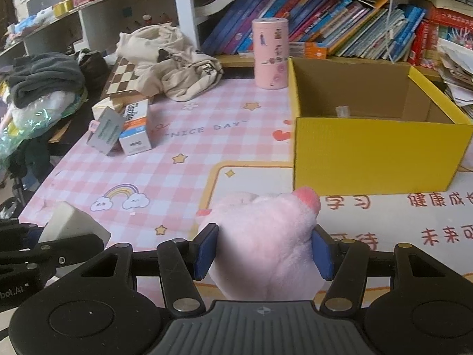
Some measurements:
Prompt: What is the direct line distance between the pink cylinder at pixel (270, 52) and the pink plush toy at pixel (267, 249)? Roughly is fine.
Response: Roughly 52 centimetres.

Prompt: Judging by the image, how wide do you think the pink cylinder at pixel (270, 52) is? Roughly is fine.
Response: Looks like 8 centimetres.

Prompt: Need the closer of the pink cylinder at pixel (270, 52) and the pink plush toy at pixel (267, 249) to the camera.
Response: The pink plush toy is closest.

